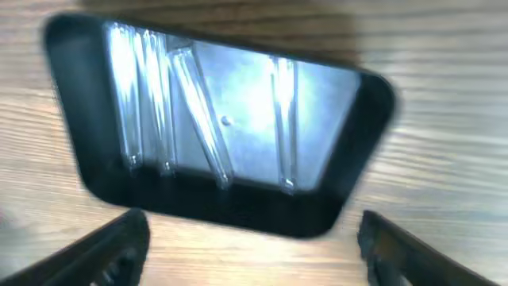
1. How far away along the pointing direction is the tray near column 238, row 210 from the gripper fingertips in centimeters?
Approx. 8.3 cm.
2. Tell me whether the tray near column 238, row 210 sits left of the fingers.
yep
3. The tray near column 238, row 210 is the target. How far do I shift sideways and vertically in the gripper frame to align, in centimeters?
1.3 cm left, then 6.9 cm down.
